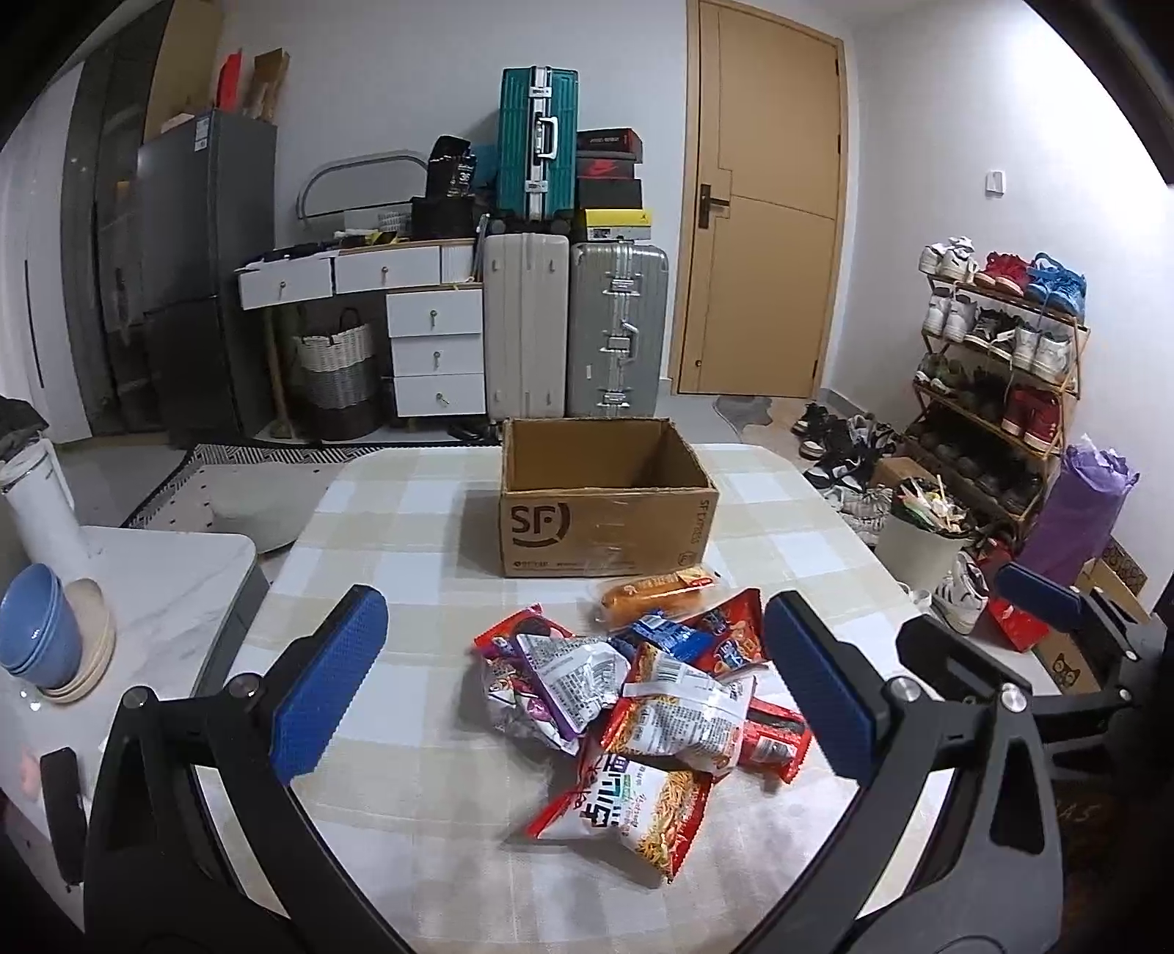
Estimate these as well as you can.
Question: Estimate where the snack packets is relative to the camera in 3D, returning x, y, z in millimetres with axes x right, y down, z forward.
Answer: (46, 150, 265)

